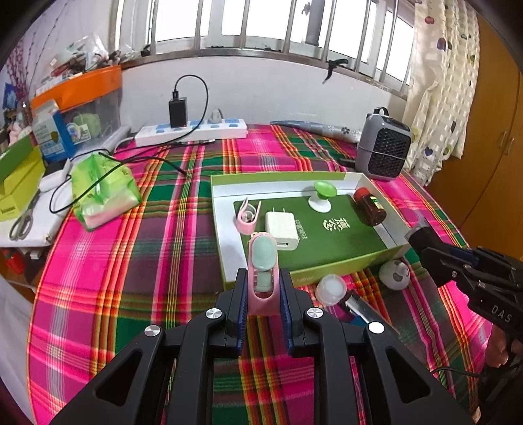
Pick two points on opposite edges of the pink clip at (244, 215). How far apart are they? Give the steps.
Actual span: about 2.2 cm
Endpoints: (237, 214), (257, 219)
Span in the image = sqrt((257 - 237)^2 + (219 - 214)^2) = 21 px
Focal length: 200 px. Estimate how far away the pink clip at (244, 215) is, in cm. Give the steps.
Distance = focal length * actual span / span in the image = 200 * 2.2 / 21 = 21.0 cm
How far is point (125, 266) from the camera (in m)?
0.177
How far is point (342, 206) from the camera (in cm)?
27.9
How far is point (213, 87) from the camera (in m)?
0.507
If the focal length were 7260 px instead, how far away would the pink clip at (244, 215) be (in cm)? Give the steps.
Distance = focal length * actual span / span in the image = 7260 * 2.2 / 21 = 760.6 cm
